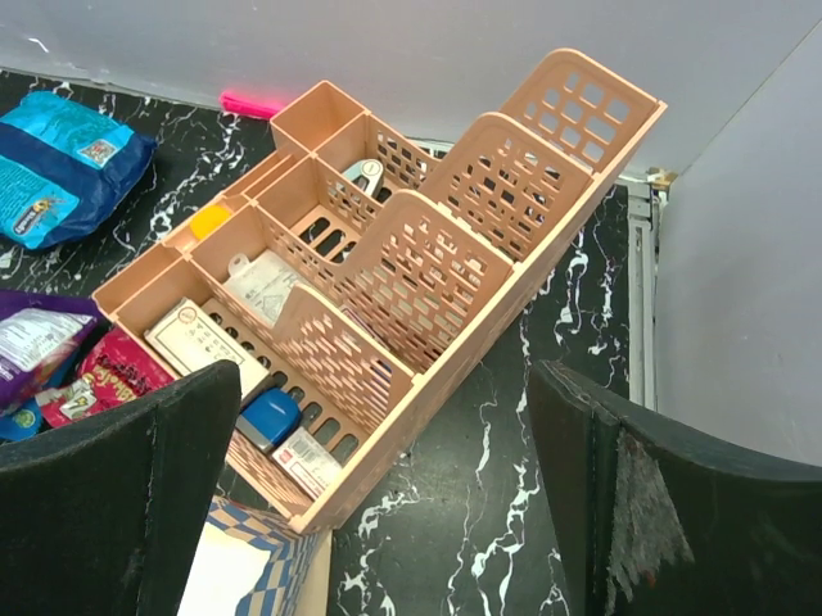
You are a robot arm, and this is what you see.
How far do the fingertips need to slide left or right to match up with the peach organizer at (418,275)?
1.5 cm right.

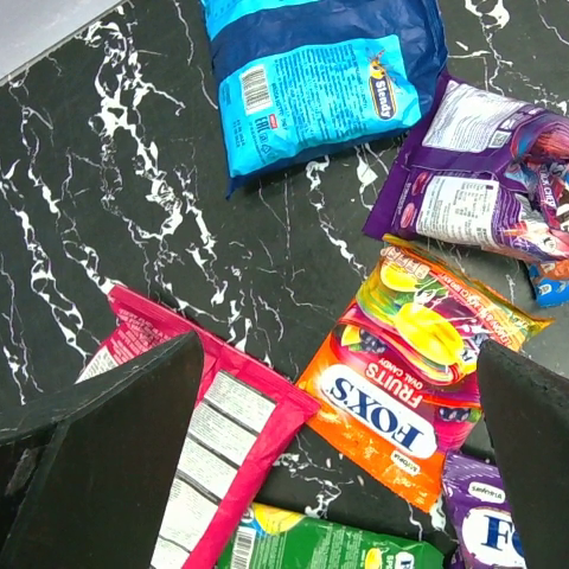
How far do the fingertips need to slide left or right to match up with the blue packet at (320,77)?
1.5 cm left.

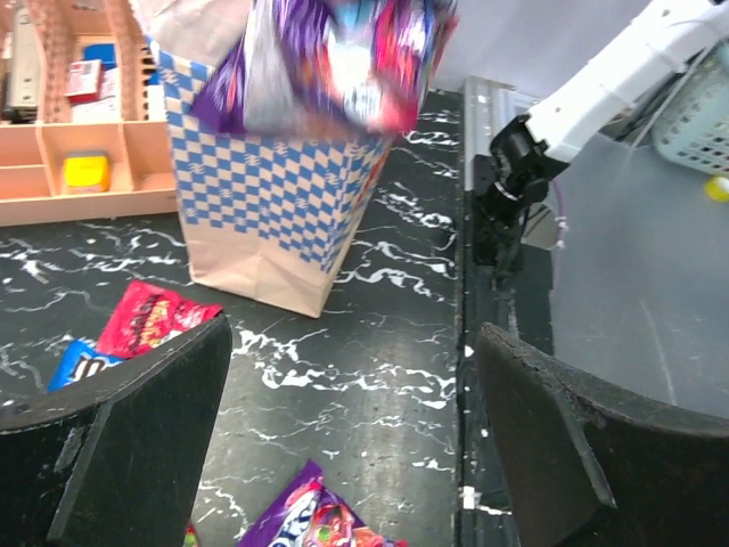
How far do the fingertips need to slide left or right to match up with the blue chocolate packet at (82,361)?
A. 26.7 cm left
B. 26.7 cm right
A. 26.7 cm left

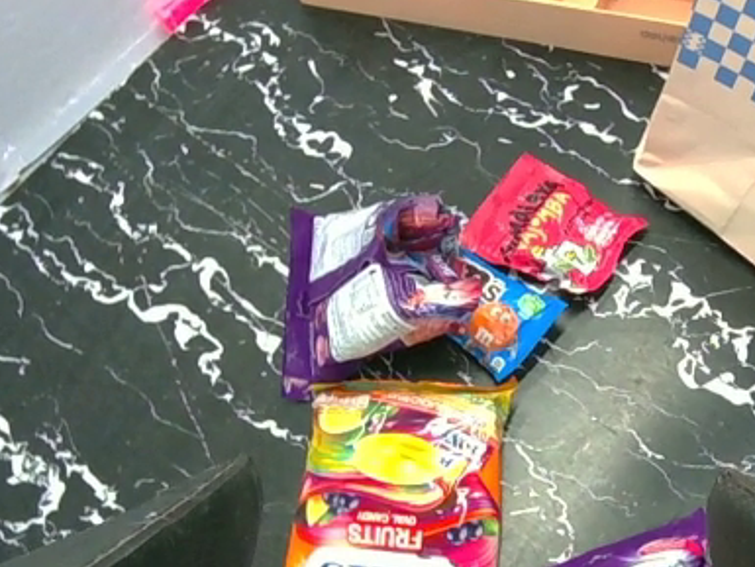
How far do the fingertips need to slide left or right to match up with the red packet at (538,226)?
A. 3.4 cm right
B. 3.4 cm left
A. 3.4 cm right

